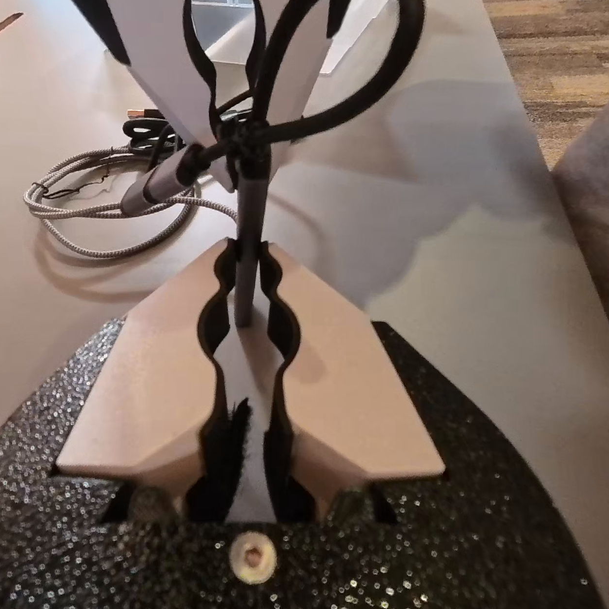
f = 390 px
[INFO] the surface at <484, 461> vs the surface at <274, 297> farther: surface at <274, 297>
[INFO] depth excess of the surface at <491, 10> over the surface at <206, 162> (centimeters): 200.4
[INFO] spatial distance the surface at <105, 493> to the surface at <81, 52> (centimeters): 51.1
[INFO] distance the surface at <274, 297> to the surface at <491, 10> (centimeters): 269.5
[INFO] sensor-to-surface at <517, 4> distance (centimeters): 215.4
[INFO] the surface at <81, 52> z distance from camera (centimeters): 39.4
[INFO] the surface at <105, 493> distance from viewpoint (centimeters): 5.8
